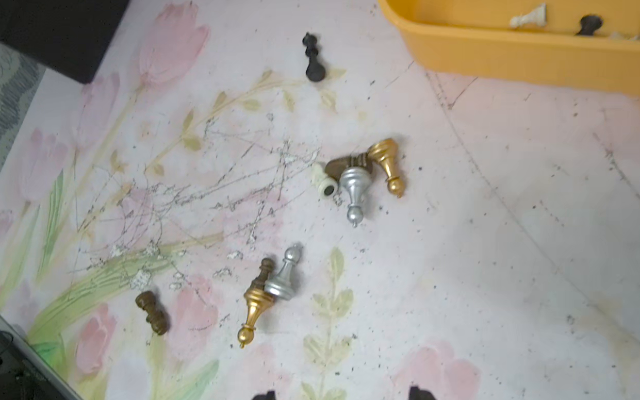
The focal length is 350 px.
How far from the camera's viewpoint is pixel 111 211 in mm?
410

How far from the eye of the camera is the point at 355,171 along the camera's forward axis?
26.8 cm

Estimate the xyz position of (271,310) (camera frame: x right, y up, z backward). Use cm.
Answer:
(-4.1, -8.7, -29.4)

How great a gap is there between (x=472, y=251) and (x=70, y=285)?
0.432 meters

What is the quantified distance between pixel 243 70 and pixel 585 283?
34.6 cm

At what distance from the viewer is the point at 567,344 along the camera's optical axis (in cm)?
20.3

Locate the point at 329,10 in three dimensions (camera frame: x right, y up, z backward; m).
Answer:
(0.010, 0.173, -0.347)

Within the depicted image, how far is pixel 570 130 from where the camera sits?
231 millimetres

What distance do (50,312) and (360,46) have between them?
43.8 centimetres

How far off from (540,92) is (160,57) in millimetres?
415

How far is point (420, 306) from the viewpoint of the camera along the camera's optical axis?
0.244 m

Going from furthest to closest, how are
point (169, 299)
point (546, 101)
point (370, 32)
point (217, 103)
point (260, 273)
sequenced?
point (217, 103)
point (169, 299)
point (370, 32)
point (260, 273)
point (546, 101)

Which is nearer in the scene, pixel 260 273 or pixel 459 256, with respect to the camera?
pixel 459 256

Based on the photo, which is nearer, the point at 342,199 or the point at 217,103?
the point at 342,199

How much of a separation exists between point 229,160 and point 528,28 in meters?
0.277

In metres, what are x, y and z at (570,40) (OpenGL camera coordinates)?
(0.136, 0.080, -0.184)

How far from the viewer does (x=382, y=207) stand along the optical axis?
27.4 cm

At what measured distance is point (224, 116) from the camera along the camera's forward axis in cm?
37.2

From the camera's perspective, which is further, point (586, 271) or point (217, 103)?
point (217, 103)

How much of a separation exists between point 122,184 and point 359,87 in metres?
0.294

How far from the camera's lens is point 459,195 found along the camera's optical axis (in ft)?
0.827

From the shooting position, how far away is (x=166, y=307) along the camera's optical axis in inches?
13.42

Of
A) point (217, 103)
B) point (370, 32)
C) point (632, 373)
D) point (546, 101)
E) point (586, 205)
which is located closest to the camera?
point (632, 373)
